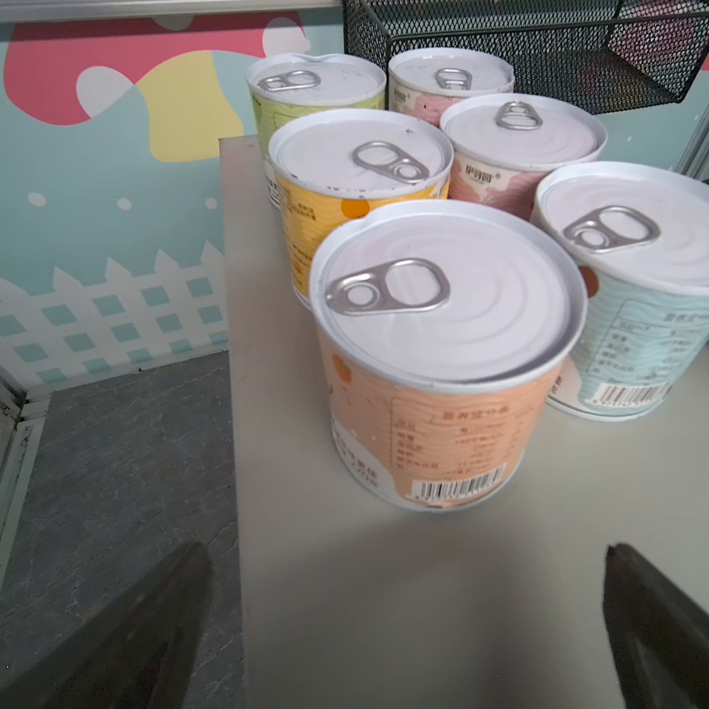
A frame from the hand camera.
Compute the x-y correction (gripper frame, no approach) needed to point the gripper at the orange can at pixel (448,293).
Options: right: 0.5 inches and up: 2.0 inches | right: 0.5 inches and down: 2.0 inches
right: 0.5 inches and up: 2.0 inches

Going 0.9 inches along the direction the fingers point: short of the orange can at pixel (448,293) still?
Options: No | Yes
Yes

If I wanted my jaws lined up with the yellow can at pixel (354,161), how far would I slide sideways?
left: 0.7 inches

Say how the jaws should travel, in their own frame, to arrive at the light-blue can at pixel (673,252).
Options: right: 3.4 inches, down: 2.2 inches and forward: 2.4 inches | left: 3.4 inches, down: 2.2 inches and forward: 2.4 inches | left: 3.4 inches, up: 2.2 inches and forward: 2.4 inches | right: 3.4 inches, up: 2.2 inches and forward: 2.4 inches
right: 3.4 inches, up: 2.2 inches and forward: 2.4 inches

